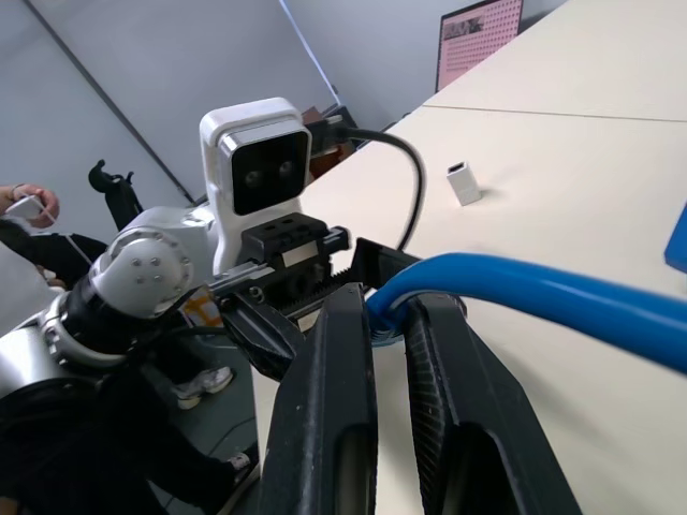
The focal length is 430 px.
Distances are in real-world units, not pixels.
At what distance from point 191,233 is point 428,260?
0.717 feet

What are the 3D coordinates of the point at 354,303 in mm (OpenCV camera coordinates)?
(3, 8, 84)

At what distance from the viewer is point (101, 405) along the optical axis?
1.001 ft

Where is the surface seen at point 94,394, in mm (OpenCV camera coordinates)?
(-174, 94, 297)

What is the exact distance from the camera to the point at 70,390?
0.282 m

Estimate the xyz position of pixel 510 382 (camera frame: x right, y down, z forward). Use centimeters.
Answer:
(2.6, 1.9, 6.6)

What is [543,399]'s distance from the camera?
0.643 feet

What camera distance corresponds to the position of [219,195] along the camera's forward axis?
7.95 inches

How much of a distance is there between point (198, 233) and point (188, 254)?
16 mm

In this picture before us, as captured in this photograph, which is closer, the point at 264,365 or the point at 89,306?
the point at 264,365

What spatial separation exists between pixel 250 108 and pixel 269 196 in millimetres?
41

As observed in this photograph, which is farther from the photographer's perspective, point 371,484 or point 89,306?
point 89,306

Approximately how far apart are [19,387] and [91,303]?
7.0 cm

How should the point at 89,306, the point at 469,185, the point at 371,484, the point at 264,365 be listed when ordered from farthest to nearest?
the point at 469,185
the point at 89,306
the point at 264,365
the point at 371,484

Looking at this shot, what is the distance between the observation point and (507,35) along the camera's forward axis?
84.2 centimetres

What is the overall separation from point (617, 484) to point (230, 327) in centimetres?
16.1

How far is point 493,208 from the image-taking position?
0.338 meters

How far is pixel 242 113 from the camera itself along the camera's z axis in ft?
0.605

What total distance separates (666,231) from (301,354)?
0.792 feet

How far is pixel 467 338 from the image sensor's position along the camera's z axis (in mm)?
73

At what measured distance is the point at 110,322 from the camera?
0.898ft

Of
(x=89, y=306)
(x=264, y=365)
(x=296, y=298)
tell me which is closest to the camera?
(x=264, y=365)

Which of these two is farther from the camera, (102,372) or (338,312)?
(102,372)
